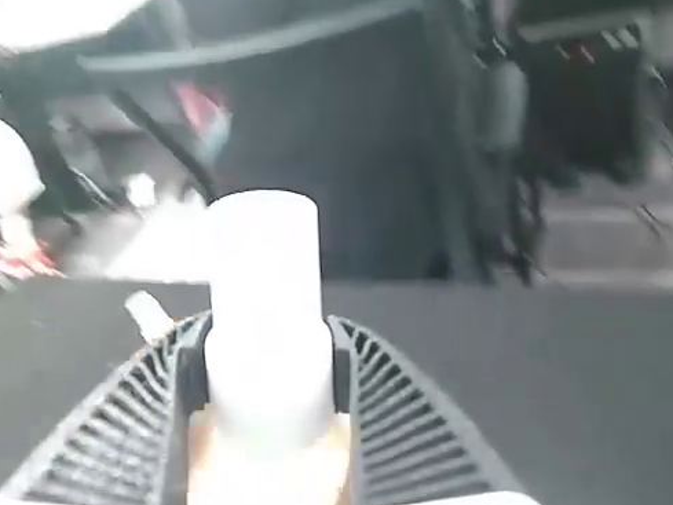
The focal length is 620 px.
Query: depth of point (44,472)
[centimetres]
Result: 8.5 cm.
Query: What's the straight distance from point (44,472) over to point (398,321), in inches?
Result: 17.2 in.
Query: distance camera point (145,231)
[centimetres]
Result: 218.8 cm.
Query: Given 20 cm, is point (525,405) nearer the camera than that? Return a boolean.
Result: False
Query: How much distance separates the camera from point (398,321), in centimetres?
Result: 51.2 cm.
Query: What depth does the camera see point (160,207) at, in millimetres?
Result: 2282 mm.
